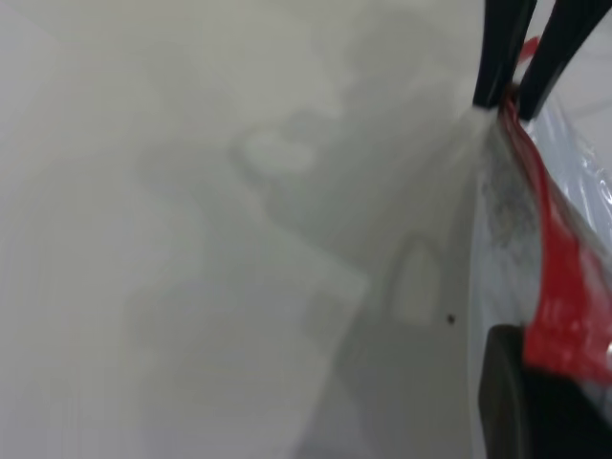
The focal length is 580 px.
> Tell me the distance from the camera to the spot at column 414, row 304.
305 millimetres.
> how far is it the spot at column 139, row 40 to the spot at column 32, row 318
185 millimetres.
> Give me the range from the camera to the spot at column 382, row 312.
300 millimetres.
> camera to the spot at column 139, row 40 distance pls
365 millimetres.
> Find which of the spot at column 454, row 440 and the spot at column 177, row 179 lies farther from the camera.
The spot at column 177, row 179.
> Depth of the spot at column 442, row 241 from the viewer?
327 millimetres.
